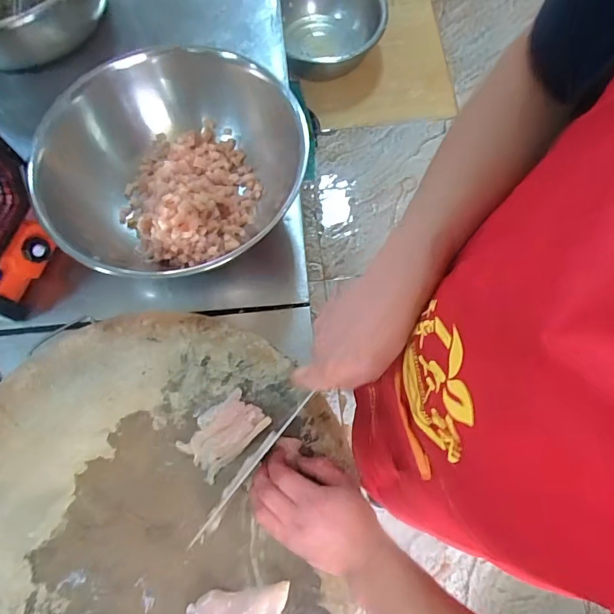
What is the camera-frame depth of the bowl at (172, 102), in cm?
59.2
